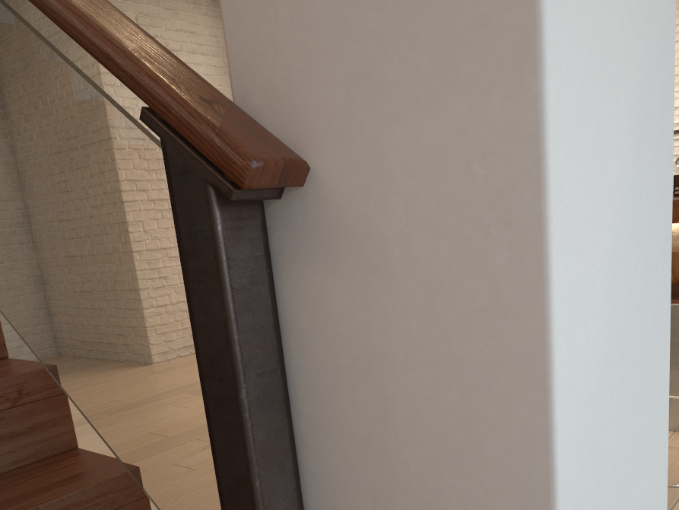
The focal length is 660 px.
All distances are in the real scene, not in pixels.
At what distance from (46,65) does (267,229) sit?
1.62 feet

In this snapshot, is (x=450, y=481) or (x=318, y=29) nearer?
(x=450, y=481)

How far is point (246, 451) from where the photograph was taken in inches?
35.2

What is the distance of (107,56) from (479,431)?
27.2 inches

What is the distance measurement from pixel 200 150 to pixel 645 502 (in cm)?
81

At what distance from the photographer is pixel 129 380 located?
1.13 metres

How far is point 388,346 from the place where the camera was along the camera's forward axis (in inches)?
32.8

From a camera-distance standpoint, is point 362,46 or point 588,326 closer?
point 588,326

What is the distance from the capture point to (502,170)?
2.34 feet

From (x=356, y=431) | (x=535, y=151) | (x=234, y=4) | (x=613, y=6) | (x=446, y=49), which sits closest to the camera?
(x=535, y=151)

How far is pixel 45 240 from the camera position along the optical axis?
1248 mm

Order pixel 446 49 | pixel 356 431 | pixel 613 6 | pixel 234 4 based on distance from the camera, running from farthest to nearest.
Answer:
pixel 234 4 → pixel 356 431 → pixel 613 6 → pixel 446 49

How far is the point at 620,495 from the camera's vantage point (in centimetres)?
86

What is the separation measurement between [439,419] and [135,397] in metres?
0.59

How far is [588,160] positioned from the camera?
761 mm

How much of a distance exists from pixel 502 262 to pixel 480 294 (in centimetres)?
4

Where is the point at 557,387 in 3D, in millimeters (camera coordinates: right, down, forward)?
(236, 141, 699)

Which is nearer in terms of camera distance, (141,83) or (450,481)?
(450,481)

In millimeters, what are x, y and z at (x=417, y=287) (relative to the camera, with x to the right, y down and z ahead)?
(92, 39, 797)

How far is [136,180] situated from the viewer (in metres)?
1.04

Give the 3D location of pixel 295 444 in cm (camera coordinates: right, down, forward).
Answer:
(-7, 28, 97)

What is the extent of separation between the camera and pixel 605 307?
2.65 feet

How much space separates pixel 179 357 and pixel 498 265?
54 centimetres
